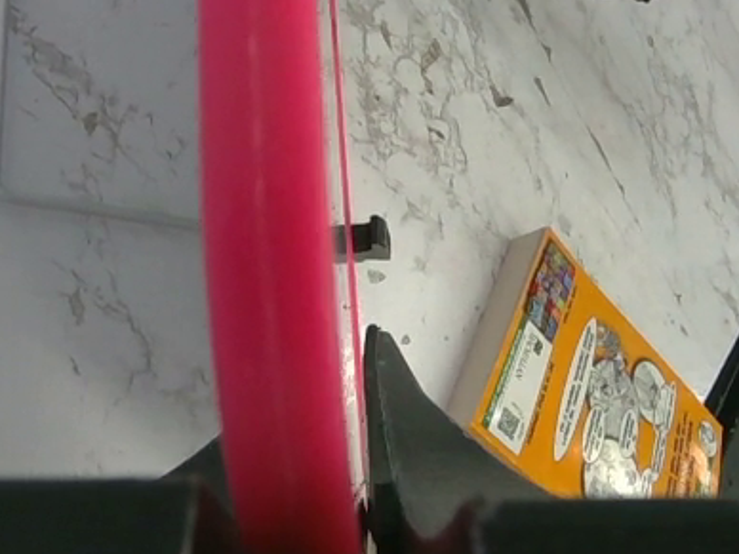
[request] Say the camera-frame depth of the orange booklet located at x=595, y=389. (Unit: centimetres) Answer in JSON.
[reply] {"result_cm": 40.8}
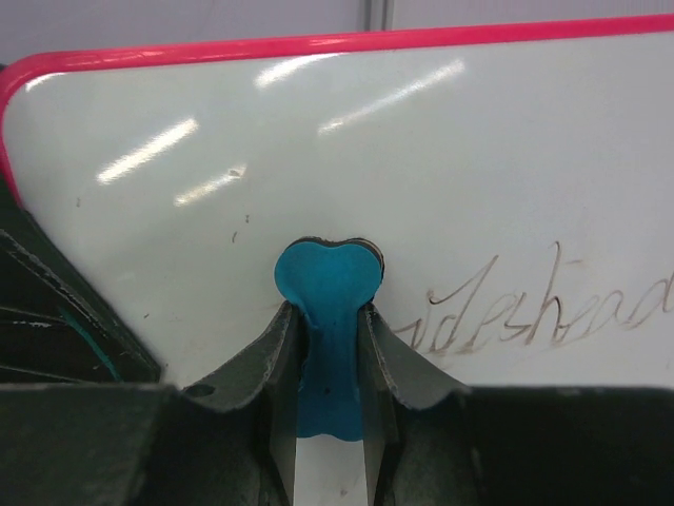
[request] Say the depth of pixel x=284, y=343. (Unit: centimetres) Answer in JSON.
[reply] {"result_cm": 10.4}
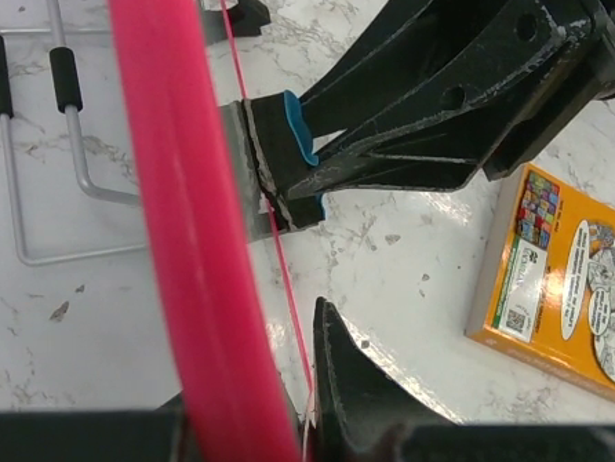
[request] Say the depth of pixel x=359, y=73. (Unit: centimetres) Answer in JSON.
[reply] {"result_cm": 21.5}
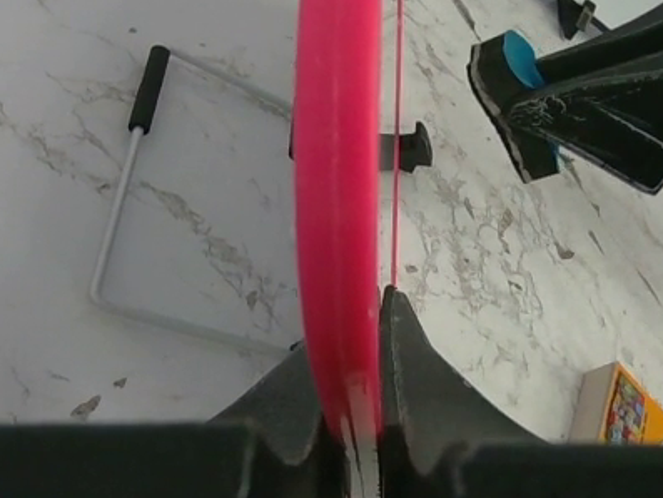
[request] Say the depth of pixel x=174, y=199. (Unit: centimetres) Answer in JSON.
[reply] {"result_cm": 32.4}
